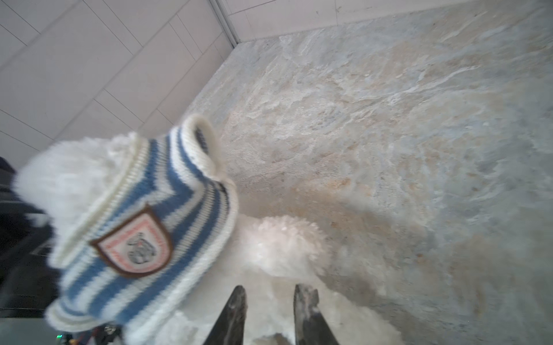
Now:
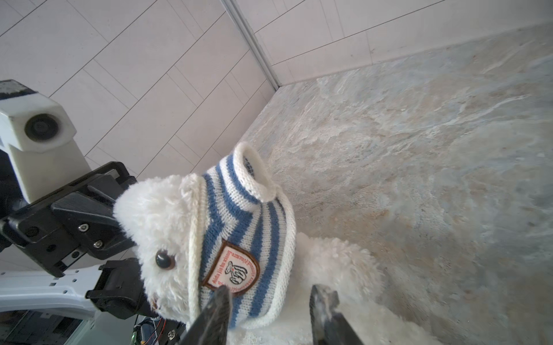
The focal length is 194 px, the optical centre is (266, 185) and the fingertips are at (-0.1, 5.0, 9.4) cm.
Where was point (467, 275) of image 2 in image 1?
[419, 240]
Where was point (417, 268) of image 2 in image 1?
[375, 235]
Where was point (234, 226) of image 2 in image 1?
[167, 196]
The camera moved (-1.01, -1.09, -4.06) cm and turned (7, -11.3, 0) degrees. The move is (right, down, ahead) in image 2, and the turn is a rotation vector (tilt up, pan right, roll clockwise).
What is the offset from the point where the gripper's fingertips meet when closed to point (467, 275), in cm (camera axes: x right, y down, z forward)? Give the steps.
In image 1: (419, 240)
Lens distortion: small
Without the rotation = (419, 240) rotated by (-7, 11.3, 0) degrees = (505, 282)
Shift in x = 505 - 467 = 38 px
Pixels from centre = 505 - 266 = 239 px
Depth = (focal length * move right - pixels from centre * move ahead) / shift = (194 * (-1.01) - 239 * (-4.06)) / 38 = (-195.94 - (-970.34)) / 38 = 774.4 / 38 = 20.4 cm
Right of the camera ~ 21.3 cm
Down from the camera ~ 8.8 cm
From the fingertips = (right, down, depth) - fingertips = (21.3, 8.8, 20.4) - (-0.1, 5.0, 9.4) = (21.4, 3.8, 11.0) cm
Would closing now pinch that exact spot? no
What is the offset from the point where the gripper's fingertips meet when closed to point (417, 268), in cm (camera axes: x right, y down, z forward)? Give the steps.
In image 1: (375, 235)
Lens distortion: small
Without the rotation = (375, 235) rotated by (-7, 11.3, 0) degrees = (439, 271)
Shift in x = 439 - 417 = 22 px
Pixels from centre = 439 - 266 = 173 px
Depth = (focal length * move right - pixels from centre * move ahead) / shift = (194 * (-1.01) - 173 * (-4.06)) / 22 = (-195.94 - (-702.38)) / 22 = 506.44 / 22 = 23.0 cm
Right of the camera ~ 18.0 cm
Down from the camera ~ 9.1 cm
From the fingertips = (right, down, depth) - fingertips = (18.0, 9.1, 23.0) - (-0.1, 5.0, 9.4) = (18.1, 4.1, 13.6) cm
Would closing now pinch that exact spot? no
